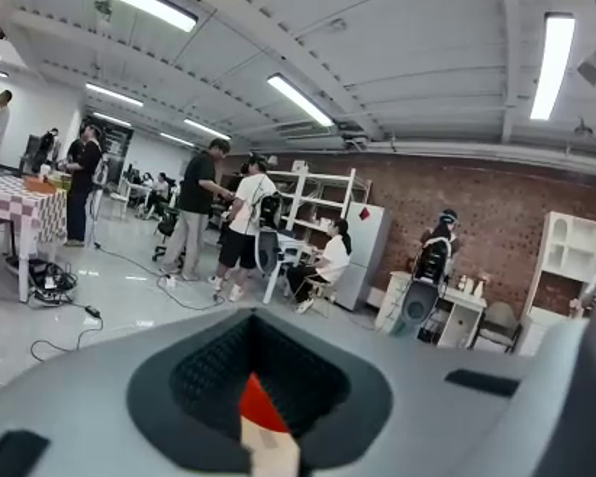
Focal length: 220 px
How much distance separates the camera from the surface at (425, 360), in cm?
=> 225.4
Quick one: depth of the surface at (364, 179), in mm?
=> 3687
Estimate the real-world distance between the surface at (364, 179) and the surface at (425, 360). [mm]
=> 2770
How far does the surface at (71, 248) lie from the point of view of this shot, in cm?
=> 166.4
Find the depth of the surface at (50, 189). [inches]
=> 37.8
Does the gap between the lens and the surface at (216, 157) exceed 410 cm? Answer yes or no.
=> No.
